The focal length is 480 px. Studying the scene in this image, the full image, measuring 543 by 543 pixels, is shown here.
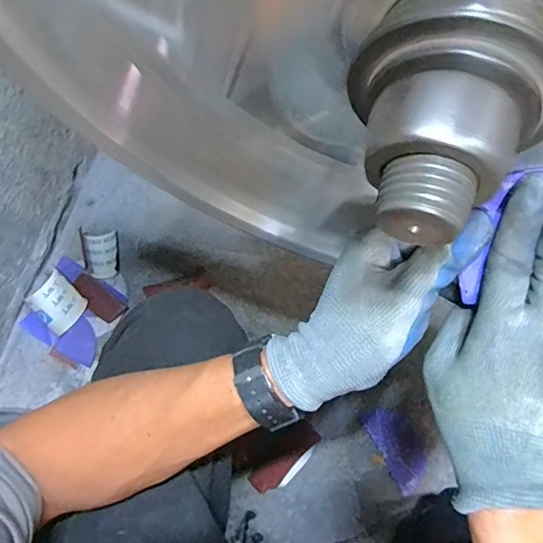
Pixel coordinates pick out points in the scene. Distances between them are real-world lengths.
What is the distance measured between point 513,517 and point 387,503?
0.551 meters

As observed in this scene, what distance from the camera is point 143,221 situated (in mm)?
911

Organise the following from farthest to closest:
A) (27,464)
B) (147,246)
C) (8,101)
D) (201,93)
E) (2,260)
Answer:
(147,246) > (2,260) > (8,101) > (201,93) > (27,464)

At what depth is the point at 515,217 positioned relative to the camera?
0.872 feet

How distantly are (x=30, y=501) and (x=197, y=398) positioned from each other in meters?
0.131

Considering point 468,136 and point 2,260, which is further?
point 2,260

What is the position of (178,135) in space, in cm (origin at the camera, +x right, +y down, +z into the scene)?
(-7.7, -11.3, 39.8)

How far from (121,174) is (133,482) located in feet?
2.369

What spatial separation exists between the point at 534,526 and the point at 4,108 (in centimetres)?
75.5

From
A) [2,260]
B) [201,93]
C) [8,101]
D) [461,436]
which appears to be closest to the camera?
[461,436]

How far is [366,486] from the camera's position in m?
0.782

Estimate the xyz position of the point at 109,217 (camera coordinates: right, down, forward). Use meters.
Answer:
(-0.308, -0.102, 0.912)

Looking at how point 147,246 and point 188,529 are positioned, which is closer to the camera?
point 188,529

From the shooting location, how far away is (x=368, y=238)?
0.294 metres

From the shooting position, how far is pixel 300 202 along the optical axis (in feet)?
1.475

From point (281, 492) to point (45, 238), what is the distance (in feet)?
1.934

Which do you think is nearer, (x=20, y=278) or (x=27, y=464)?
(x=27, y=464)

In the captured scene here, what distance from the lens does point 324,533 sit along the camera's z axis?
76.1cm

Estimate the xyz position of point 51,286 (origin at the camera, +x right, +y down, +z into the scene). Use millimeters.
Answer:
(-390, 26, 849)

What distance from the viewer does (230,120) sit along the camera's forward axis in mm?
415

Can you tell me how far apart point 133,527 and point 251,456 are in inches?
16.19

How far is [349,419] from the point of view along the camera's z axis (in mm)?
807

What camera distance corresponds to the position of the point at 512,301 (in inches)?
10.72
